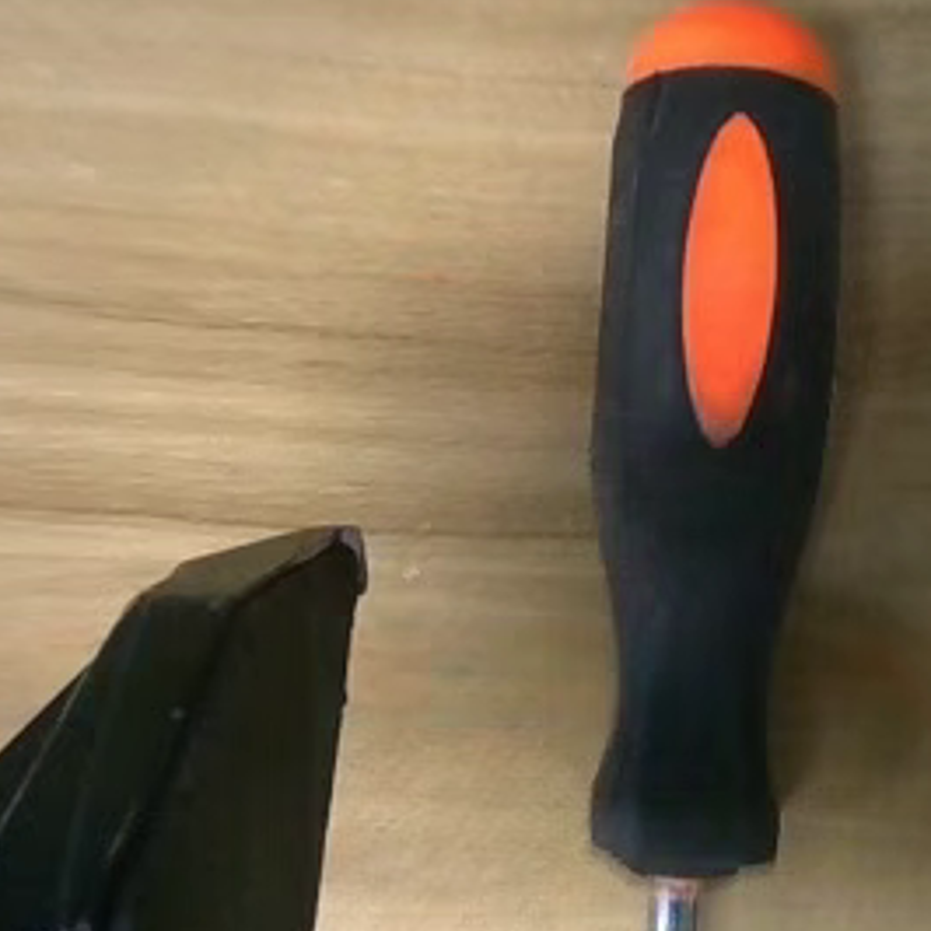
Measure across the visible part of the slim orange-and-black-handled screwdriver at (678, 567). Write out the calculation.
Physical size ≈ 1.9 cm
Edge pixels: (604, 562), (793, 575)
Apparent size = √((793 - 604)² + (575 - 562)²) = 189 px
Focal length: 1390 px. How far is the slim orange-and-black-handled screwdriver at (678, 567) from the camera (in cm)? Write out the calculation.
Depth = focal length × physical size / apparent size = 1390 × 1.9 / 189 = 14.0 cm
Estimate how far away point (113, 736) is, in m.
0.070
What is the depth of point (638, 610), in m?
0.137
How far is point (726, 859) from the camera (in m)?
0.134
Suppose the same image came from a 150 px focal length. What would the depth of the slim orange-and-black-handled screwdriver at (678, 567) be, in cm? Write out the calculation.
Depth = focal length × physical size / apparent size = 150 × 1.9 / 189 = 1.5 cm
